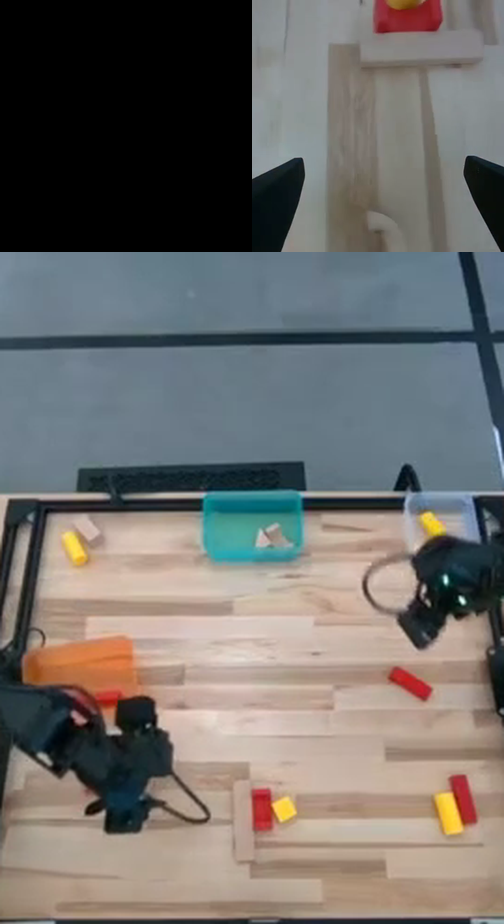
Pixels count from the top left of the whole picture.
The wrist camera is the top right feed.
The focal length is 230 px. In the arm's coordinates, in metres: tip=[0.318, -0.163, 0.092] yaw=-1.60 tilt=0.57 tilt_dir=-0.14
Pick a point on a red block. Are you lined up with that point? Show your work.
Red block: pixel (407, 16)
Going straight down, the gripper lands at: (367, 173)
Gap right in the image ≈ 0.038 m
Gap up in the image ≈ 0.147 m
Image right, in the arm's axes = (cos(yaw), sin(yaw)) = (cos(-1.60), sin(-1.60)) = (-0.029, -1.000)
Image up, in the arm's axes = (-sin(yaw), cos(yaw)) = (1.000, -0.029)
Move = gap right · image right + gap up · image up = 0.038 · (-0.029, -1.000) + 0.147 · (1.000, -0.029) = (0.146, -0.042) m
Goal = tip + move = (0.318, -0.163) + (0.146, -0.042) = (0.464, -0.205) m
Distance to move = √(0.146² + (-0.042)²) = 0.152 m
Lined up (within 0.02 m)? 0.152 ≥ 0.02, so no
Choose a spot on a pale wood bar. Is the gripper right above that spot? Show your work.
Pale wood bar: pixel (420, 50)
Going straight down, the gripper lands at: (367, 173)
Gap right in the image ≈ 0.053 m
Gap up in the image ≈ 0.118 m
Image right, in the arm's axes = (cos(yaw), sin(yaw)) = (cos(-1.60), sin(-1.60)) = (-0.029, -1.000)
Image up, in the arm's axes = (-sin(yaw), cos(yaw)) = (1.000, -0.029)
Move = gap right · image right + gap up · image up = 0.053 · (-0.029, -1.000) + 0.118 · (1.000, -0.029) = (0.116, -0.056) m
Goal = tip + move = (0.318, -0.163) + (0.116, -0.056) = (0.434, -0.219) m
Distance to move = √(0.116² + (-0.056)²) = 0.129 m
Lined up (within 0.02 m)? 0.129 ≥ 0.02, so no
